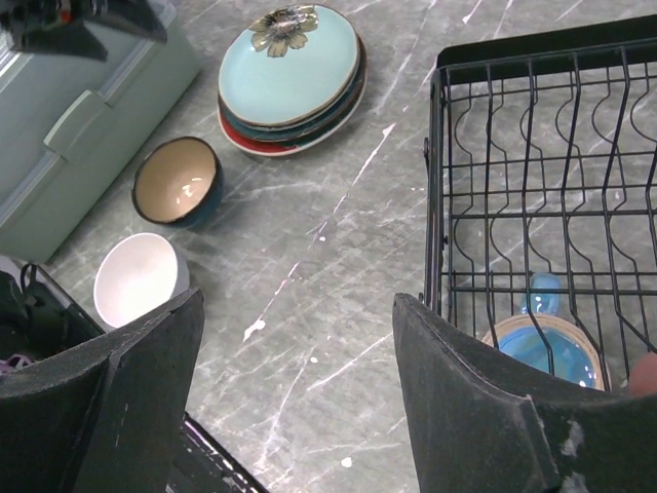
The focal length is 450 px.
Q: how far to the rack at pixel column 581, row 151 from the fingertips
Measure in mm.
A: Roughly 447 mm.
